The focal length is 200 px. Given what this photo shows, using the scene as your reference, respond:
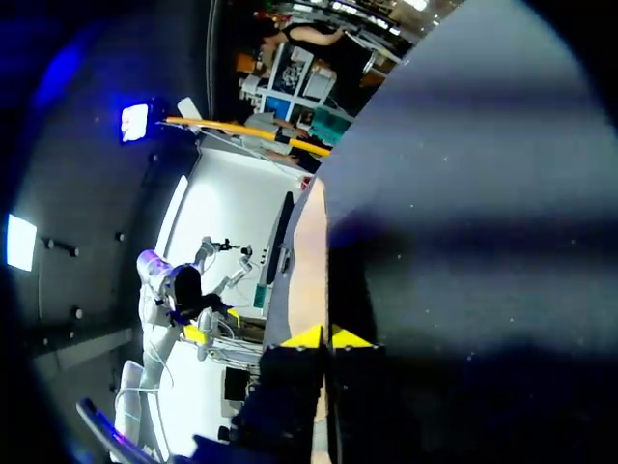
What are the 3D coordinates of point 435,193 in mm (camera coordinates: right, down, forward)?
(72, -35, 113)

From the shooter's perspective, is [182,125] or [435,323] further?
[182,125]

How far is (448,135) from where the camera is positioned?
10.4cm

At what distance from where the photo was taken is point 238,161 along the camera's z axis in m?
3.269

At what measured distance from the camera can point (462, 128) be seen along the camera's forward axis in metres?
0.092

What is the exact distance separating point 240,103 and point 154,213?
7.850 ft

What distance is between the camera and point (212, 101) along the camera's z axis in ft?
7.940

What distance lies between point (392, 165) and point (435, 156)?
5.7 cm

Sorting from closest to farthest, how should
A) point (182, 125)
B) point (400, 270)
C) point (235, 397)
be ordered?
point (400, 270) < point (182, 125) < point (235, 397)

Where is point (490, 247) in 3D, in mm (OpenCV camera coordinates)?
(77, 0, 70)

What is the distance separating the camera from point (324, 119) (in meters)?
2.279

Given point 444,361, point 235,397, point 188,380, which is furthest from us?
point 188,380

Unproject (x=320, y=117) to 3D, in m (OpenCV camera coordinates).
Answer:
(-0.040, -1.704, 2.249)

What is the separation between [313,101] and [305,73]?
1.538 feet

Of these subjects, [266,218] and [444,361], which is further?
[266,218]

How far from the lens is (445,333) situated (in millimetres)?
82

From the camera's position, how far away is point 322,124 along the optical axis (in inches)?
88.33

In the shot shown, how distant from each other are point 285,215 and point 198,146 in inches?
114.56

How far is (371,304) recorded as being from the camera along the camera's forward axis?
0.501 ft

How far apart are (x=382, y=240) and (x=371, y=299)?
4.9 centimetres

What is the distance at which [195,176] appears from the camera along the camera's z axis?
9.795 feet

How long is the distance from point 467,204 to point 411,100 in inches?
5.71
